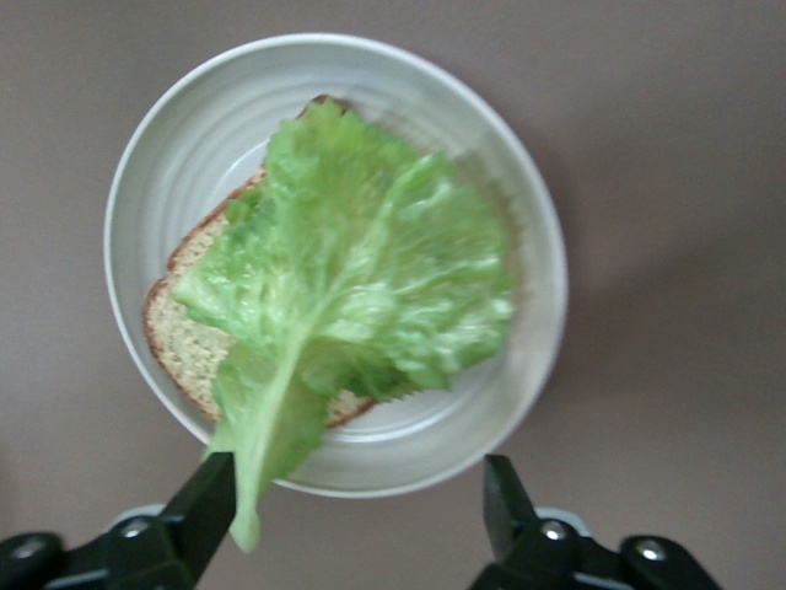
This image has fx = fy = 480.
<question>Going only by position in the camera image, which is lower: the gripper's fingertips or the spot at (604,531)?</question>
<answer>the spot at (604,531)</answer>
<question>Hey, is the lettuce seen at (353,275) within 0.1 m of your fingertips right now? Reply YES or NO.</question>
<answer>YES</answer>
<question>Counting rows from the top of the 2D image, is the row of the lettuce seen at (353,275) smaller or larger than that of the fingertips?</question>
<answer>smaller</answer>
